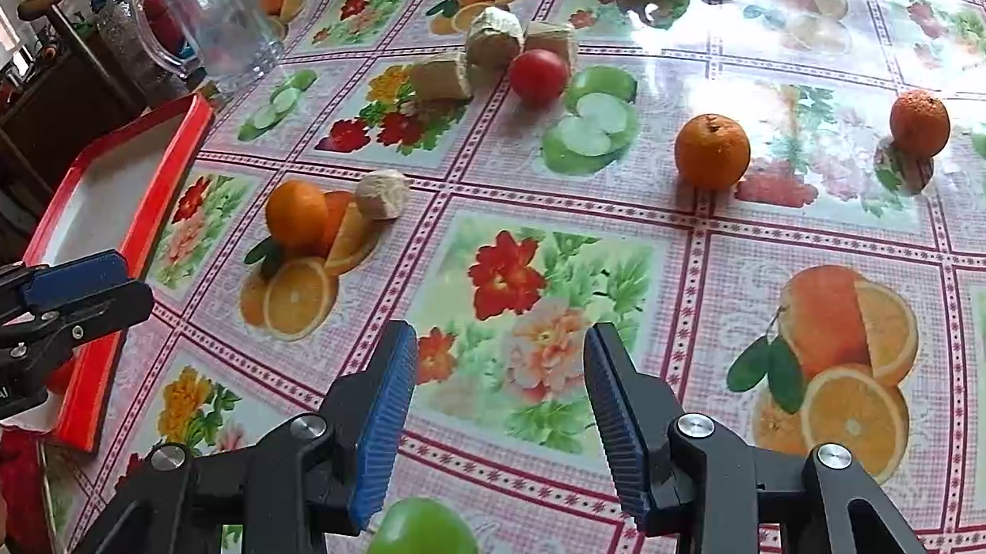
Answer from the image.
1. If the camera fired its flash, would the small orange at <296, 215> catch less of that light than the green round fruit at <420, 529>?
yes
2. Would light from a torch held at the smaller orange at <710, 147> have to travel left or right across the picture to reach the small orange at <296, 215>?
left
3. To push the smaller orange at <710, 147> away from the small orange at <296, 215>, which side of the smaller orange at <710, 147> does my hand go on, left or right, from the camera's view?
left
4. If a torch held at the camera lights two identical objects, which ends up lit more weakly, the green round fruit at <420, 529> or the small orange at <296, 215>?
the small orange
